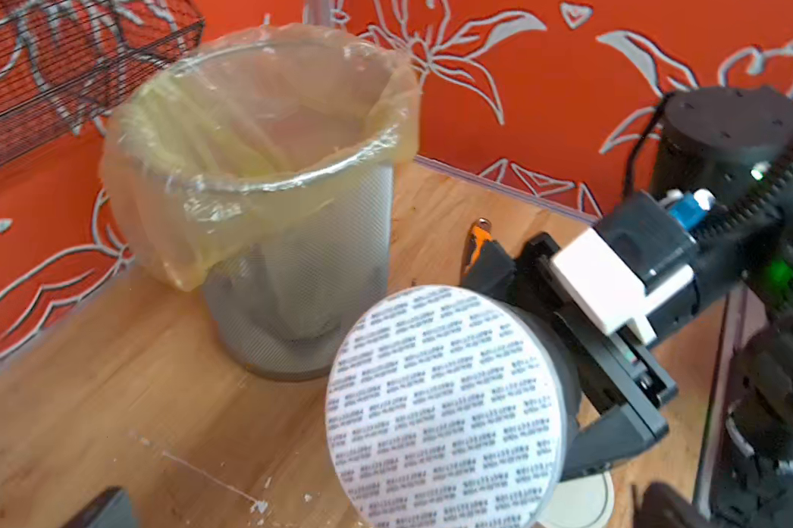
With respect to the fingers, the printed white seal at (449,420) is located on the right.
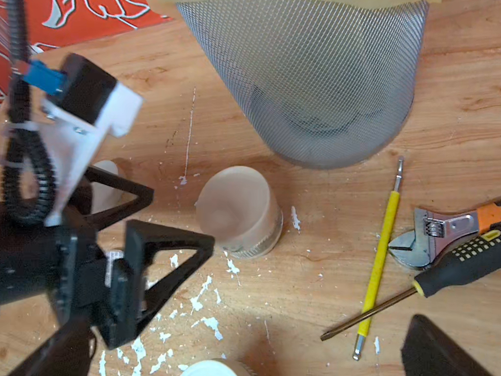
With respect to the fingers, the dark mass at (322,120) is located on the right.
